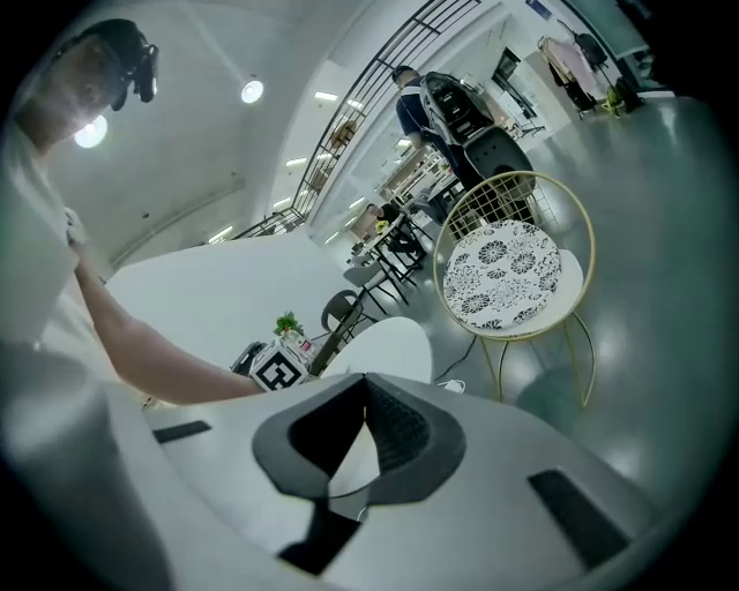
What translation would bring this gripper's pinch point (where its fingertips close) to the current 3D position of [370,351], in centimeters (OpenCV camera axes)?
(1.6, 12.8, 40.7)

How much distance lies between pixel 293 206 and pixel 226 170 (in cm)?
260.8

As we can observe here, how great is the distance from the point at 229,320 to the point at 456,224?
9.967ft

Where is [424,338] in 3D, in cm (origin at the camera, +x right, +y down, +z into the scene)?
(12.4, 10.2, 36.2)

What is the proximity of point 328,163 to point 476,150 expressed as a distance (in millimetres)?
5094

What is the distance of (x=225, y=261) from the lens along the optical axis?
2.570m

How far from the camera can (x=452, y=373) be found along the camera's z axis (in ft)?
3.224

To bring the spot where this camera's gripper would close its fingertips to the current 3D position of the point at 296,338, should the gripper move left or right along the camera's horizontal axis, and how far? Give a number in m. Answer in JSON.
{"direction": "left", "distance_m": 0.442}

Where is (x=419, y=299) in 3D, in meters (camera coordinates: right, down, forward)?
(0.621, 0.091, 2.012)

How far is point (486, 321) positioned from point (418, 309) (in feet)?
4.663

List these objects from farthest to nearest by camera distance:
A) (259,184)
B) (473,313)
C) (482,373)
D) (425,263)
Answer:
(259,184) → (425,263) → (482,373) → (473,313)

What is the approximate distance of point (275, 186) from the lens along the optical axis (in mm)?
5112

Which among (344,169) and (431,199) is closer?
(431,199)

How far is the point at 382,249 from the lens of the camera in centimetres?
330.9

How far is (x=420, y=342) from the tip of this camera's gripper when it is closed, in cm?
29.1

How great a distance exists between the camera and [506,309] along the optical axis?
0.428 metres

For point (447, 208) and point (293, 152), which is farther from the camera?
point (293, 152)

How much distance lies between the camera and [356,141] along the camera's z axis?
3461 mm

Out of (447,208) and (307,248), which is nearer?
(447,208)

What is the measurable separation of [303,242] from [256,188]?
11.742 ft

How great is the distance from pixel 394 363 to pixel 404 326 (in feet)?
0.378

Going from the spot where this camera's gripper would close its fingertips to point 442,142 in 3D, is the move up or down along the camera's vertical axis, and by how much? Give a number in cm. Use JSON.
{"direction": "up", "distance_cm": 100.8}

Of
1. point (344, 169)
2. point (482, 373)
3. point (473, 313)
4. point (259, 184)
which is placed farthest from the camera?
point (259, 184)

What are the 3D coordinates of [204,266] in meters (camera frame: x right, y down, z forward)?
(-2.763, -0.440, 2.328)

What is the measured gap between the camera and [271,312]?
8.824ft

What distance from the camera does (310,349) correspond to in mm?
1050

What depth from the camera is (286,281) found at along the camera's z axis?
3.093m
